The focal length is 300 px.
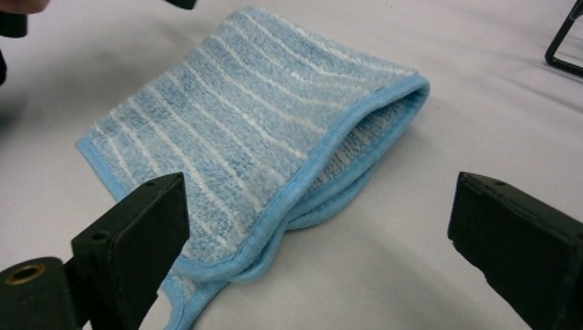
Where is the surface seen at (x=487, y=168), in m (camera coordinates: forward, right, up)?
(0.150, 0.099, -0.002)

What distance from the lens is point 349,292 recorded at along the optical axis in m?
0.129

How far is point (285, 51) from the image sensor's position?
0.190m

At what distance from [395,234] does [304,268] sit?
0.045 m

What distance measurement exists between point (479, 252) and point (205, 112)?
0.159 metres

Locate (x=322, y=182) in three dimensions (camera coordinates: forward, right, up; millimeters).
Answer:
(142, 15, -8)

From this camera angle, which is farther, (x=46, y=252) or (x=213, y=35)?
(x=213, y=35)

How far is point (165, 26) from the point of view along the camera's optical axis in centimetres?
28.3

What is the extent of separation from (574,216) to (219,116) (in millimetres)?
183

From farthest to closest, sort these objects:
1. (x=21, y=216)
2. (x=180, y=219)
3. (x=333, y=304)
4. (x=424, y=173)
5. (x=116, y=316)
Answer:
(x=21, y=216)
(x=424, y=173)
(x=333, y=304)
(x=180, y=219)
(x=116, y=316)

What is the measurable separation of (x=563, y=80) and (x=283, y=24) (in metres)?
0.171

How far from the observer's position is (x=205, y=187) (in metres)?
0.158

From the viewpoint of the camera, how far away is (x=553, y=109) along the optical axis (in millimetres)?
162

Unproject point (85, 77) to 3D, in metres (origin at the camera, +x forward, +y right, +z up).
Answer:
(0.256, -0.177, 0.075)

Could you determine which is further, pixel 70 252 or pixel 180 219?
pixel 70 252

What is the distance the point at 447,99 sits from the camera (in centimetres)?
17.8

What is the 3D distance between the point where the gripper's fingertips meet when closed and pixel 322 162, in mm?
20

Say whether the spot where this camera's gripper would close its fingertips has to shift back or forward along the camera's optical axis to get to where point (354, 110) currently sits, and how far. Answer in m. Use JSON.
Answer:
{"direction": "forward", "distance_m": 0.022}

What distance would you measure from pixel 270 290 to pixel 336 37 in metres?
0.186

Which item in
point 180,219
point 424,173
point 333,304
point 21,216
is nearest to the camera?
point 180,219

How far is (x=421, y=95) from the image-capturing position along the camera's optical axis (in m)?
0.150

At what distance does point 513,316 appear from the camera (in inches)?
4.52

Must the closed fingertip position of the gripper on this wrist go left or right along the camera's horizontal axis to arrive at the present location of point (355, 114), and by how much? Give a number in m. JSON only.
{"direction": "right", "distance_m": 0.020}

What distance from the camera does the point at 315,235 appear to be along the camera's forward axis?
145 mm

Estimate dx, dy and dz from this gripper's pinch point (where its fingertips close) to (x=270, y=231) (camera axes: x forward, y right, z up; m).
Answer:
(0.015, -0.018, -0.022)

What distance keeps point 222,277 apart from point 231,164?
5.8cm

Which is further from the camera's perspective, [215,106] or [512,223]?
[215,106]
